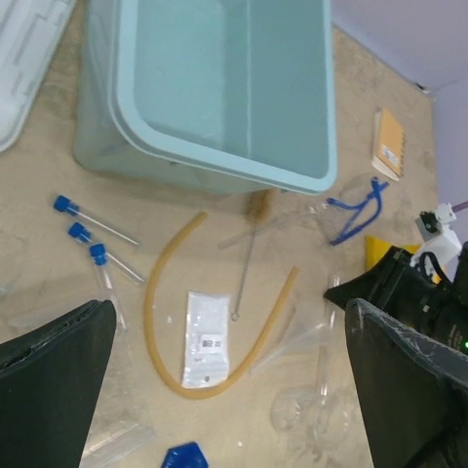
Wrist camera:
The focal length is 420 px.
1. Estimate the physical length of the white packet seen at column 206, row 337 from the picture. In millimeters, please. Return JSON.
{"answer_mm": 95}
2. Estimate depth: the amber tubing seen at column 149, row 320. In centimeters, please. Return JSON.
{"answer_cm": 39.9}
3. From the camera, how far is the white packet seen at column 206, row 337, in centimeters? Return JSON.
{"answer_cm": 43.7}
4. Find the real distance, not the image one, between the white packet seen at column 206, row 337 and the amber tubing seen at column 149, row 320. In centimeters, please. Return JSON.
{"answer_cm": 6.8}
